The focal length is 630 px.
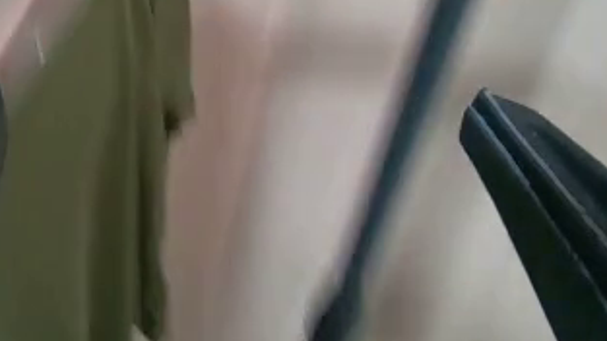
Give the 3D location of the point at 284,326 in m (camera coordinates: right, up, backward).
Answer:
(-0.031, -0.223, -0.928)

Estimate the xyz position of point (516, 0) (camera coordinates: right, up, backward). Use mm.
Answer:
(191, 155, -611)

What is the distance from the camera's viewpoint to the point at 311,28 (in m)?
0.621

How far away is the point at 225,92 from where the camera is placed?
67.3 centimetres

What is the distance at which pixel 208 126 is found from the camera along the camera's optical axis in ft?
2.308

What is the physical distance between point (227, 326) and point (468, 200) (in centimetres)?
40.1

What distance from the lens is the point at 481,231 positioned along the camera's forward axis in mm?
806

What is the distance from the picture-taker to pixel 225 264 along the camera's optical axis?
858 millimetres

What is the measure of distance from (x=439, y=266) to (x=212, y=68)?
403 mm

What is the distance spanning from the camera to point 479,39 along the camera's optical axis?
636 mm

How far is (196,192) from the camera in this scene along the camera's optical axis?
30.43 inches

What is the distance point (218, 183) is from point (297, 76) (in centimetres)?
18.0

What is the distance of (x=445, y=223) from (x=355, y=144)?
0.170 m

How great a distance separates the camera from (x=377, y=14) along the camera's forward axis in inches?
24.04

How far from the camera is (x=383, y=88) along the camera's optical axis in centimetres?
66.7

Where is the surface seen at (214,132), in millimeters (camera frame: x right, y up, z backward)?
(-101, 42, -710)
